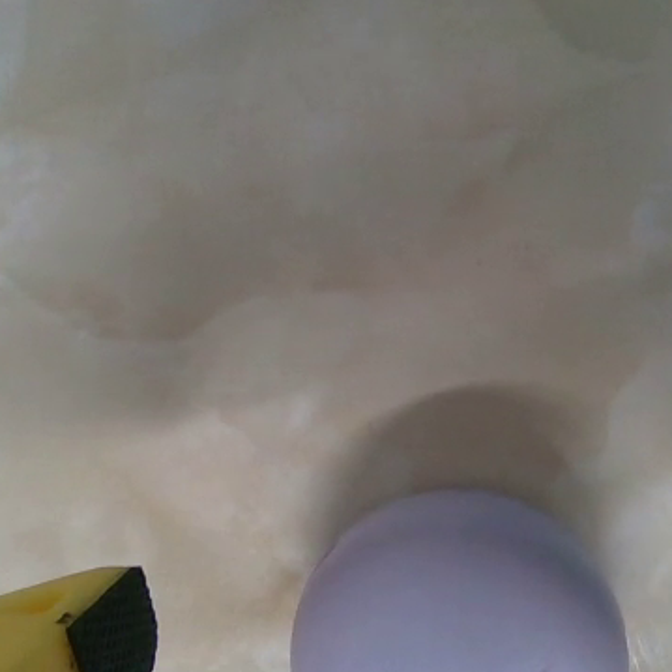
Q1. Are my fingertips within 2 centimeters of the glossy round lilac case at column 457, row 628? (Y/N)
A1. Y

